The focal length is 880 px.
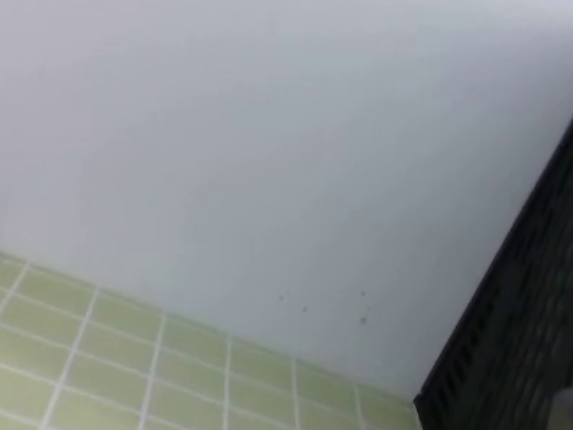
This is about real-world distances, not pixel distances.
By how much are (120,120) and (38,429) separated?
0.702ft

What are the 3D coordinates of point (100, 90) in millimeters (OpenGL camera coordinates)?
(-119, 80, -565)

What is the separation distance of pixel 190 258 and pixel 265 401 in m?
0.12

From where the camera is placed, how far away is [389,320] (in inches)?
25.32

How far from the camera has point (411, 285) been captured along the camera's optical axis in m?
0.63

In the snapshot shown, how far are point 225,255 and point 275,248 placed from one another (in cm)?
3.6

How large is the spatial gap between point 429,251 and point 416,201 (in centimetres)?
4.0

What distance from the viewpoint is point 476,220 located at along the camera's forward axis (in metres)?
0.62

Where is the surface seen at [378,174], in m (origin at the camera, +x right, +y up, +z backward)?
(0.063, 0.028, -0.599)

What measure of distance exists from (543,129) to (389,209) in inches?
4.52

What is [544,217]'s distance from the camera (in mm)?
581

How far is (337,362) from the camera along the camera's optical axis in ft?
2.14

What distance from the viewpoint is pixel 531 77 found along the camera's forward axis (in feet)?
1.91

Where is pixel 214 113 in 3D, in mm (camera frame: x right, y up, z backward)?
(-47, 66, -575)

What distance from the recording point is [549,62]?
57.9 centimetres

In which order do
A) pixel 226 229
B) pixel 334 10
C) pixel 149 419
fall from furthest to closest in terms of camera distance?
pixel 226 229 → pixel 334 10 → pixel 149 419

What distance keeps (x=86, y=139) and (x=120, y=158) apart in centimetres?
2.5

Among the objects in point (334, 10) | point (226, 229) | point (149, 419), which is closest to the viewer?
point (149, 419)

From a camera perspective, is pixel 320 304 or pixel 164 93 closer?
pixel 164 93

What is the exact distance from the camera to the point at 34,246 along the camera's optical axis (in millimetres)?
602

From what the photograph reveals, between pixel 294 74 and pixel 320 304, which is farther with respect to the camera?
pixel 320 304

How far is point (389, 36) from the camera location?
565 mm

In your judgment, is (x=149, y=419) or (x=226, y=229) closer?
(x=149, y=419)
